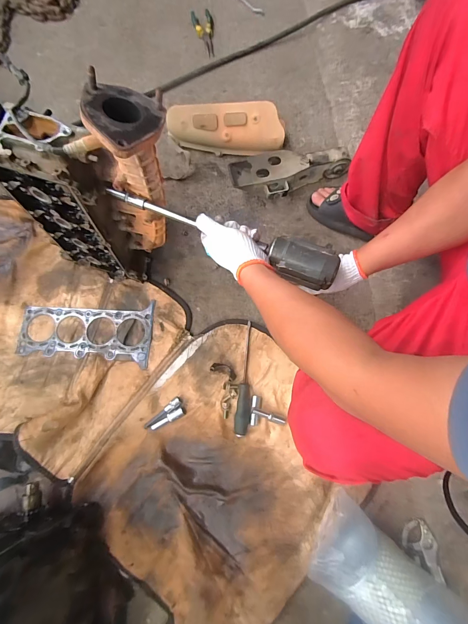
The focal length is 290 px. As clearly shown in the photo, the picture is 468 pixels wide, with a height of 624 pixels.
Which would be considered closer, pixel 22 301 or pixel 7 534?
pixel 7 534

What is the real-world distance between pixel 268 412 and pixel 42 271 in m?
0.669

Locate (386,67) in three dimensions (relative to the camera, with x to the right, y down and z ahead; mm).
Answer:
(443, -711, 850)

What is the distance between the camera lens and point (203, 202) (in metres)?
0.831

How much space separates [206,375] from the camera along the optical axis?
2.274 ft

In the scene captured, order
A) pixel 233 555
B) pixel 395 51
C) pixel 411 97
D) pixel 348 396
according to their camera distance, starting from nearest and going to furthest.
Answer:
pixel 348 396 → pixel 411 97 → pixel 233 555 → pixel 395 51

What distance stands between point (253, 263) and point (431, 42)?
337 mm

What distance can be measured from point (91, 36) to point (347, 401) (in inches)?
56.18

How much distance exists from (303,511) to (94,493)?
436 millimetres

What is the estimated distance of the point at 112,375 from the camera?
0.685 metres

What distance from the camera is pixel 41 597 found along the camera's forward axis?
1.543ft

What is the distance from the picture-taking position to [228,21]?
3.268ft

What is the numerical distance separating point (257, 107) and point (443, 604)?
1.112 m

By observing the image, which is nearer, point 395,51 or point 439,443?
point 439,443

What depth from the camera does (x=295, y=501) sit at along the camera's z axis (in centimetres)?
61.4

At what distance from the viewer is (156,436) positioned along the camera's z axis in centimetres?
65.6

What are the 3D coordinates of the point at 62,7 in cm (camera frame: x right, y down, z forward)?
(-60.6, -107.5, 103.1)

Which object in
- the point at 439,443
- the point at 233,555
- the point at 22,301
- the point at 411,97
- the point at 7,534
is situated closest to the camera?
the point at 439,443

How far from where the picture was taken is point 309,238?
0.792m

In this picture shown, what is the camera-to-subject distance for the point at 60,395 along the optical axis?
0.680 m

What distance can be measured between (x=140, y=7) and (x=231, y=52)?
38.8 centimetres

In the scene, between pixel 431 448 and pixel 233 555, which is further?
pixel 233 555

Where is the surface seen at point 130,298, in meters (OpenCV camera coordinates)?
(-0.263, -0.034, 0.741)
